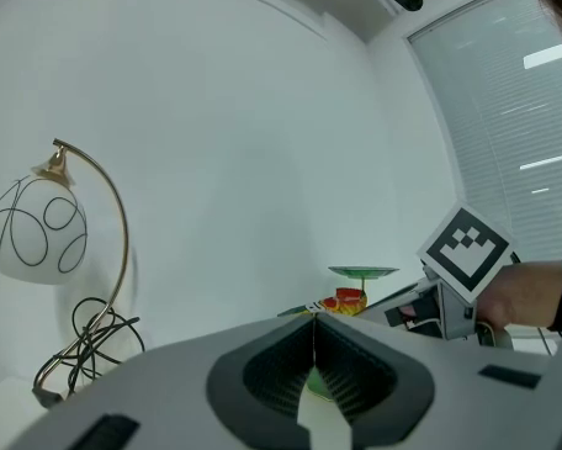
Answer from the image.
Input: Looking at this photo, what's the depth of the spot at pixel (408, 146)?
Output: About 28.5in
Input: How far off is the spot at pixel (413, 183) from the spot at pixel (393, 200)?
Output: About 4.8in
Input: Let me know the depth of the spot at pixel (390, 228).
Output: About 27.9in
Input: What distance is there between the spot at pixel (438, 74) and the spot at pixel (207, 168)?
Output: About 45.6in
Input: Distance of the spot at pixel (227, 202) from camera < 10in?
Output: No
